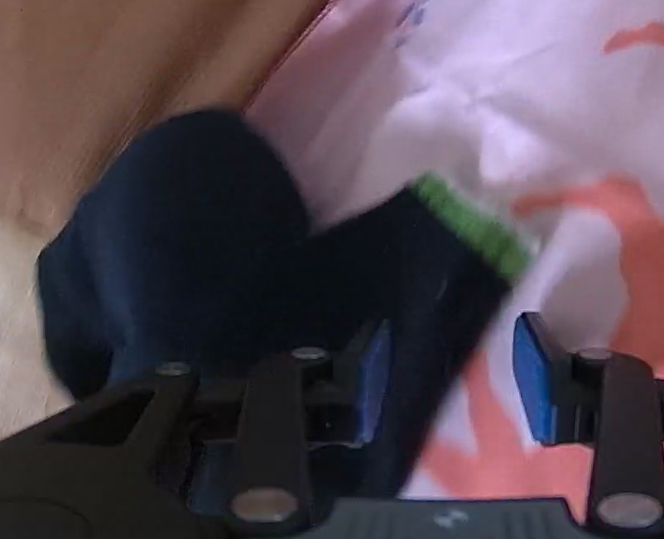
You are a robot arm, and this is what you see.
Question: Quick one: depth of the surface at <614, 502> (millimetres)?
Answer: 56 millimetres

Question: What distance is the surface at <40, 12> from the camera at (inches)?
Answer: 12.2 inches

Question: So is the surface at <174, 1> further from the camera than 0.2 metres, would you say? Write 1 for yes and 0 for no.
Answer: 1

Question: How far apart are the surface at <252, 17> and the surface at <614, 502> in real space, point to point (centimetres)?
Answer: 34.3 centimetres

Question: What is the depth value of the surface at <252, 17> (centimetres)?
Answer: 34.2 centimetres

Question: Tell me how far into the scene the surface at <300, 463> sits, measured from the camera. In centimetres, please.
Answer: 7.0 centimetres

